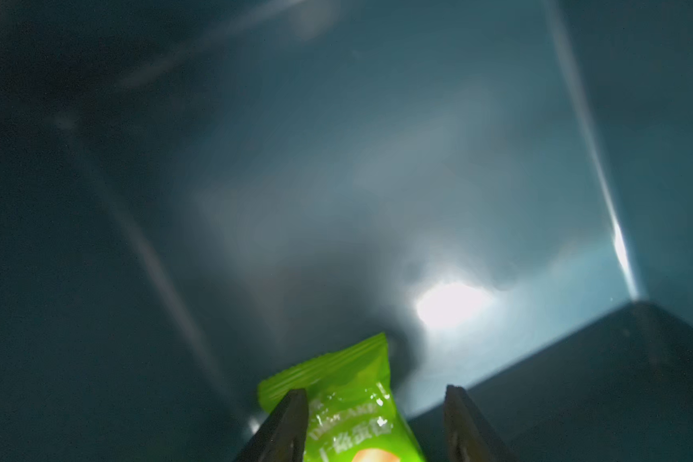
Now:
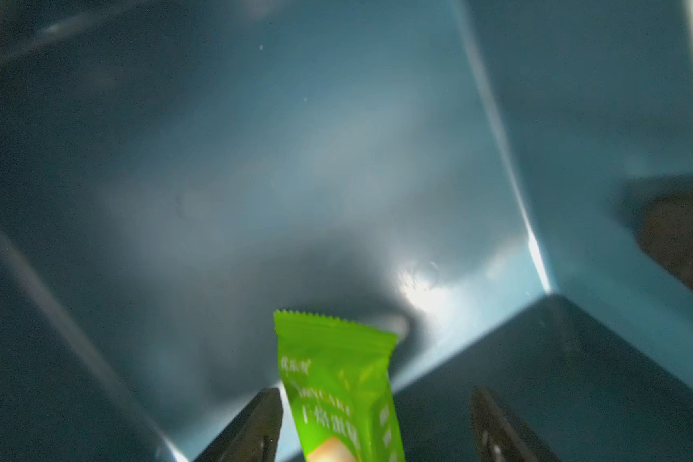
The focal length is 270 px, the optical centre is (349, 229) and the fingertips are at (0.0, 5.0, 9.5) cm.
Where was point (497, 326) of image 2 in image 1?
[565, 336]
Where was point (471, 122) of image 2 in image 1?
[556, 121]
